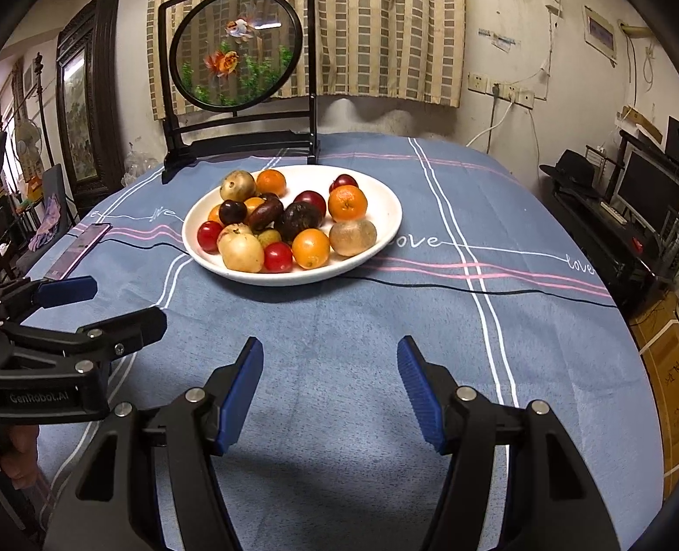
Let me check the distance from the spot at (355, 149) to the spot at (117, 343). Answer in centimetres. Use a full sentence.
From the spot at (355, 149) to the spot at (117, 343) it is 55.9 centimetres.
farther from camera: the spot at (191, 113) than the spot at (332, 309)? Yes or no?
Yes
what is distance between the spot at (404, 482) and the spot at (191, 113)
Answer in centimetres. Use a full sentence.
The 3D distance between the spot at (404, 482) and the spot at (191, 113) comes to 151.0 centimetres.
quick check: the spot at (253, 487) or the spot at (355, 149) closer to cam? Use a full sentence.
In the depth comparison of the spot at (253, 487) and the spot at (355, 149), the closer one is the spot at (253, 487).
how much behind the spot at (404, 482) is the spot at (379, 200)
Answer in centimetres. Use a full sentence.
Depth-wise, the spot at (379, 200) exceeds the spot at (404, 482) by 20.8 centimetres.
Please report the distance between the lens and the spot at (117, 343). Answer in centimetres. Use a full sentence.
The spot at (117, 343) lies at roughly 7.8 centimetres from the camera.
Q: distance between the spot at (253, 487) and the spot at (379, 200) in centimetres? Use a full sentence.
The straight-line distance between the spot at (253, 487) and the spot at (379, 200) is 32.1 centimetres.
